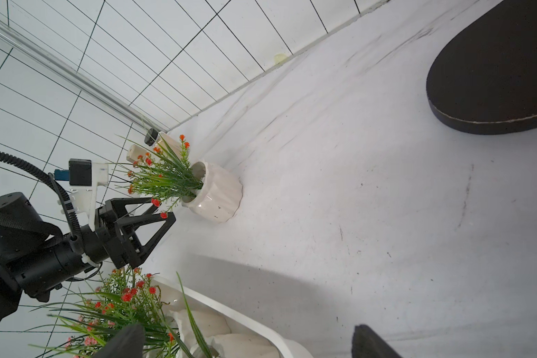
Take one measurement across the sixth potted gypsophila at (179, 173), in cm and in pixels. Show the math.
Actual size ≈ 17.9 cm
Opposite edges: (134, 160), (241, 192)
Size in pixels = √((241 − 134)² + (192 − 160)²) = 112 px
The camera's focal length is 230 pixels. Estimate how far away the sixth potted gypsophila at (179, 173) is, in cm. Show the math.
Depth = focal length × actual size ÷ size in pixels = 230 × 17.9 ÷ 112 = 36.8 cm
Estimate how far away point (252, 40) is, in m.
0.479
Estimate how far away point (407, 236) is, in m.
0.224
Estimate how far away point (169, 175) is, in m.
0.369
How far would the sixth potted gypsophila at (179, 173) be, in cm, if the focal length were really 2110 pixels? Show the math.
Depth = focal length × actual size ÷ size in pixels = 2110 × 17.9 ÷ 112 = 337.2 cm
